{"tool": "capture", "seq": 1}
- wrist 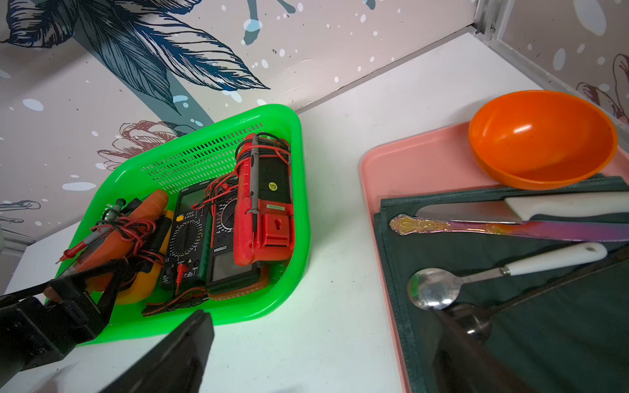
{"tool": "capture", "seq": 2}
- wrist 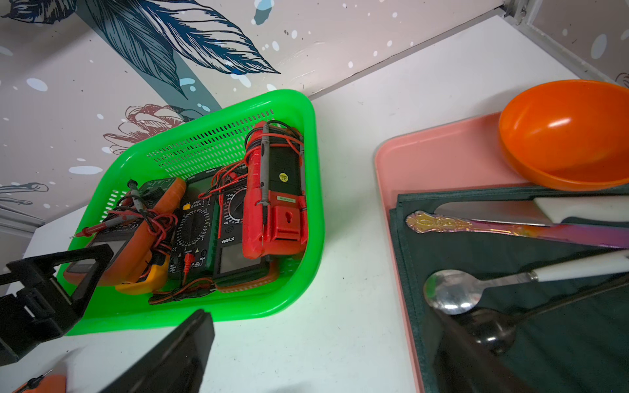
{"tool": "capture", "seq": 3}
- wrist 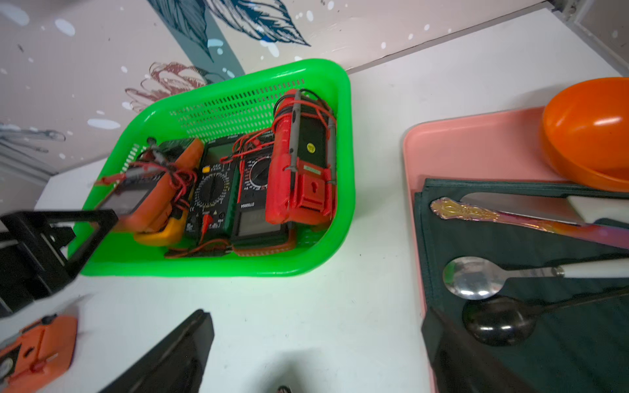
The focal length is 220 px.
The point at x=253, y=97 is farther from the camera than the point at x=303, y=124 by 0.060 meters.
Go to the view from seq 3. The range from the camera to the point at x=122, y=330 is 0.322 meters.
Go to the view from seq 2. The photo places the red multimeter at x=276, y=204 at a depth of 0.261 meters.
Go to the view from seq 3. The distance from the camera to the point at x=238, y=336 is 0.272 meters.
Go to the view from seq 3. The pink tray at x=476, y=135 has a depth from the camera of 0.290 meters.
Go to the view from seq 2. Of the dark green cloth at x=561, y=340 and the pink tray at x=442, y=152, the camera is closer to the dark green cloth.
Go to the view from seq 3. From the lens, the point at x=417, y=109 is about 0.340 meters away.
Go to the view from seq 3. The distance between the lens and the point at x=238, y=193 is 0.319 meters.
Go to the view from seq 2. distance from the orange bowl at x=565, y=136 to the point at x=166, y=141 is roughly 0.522 meters
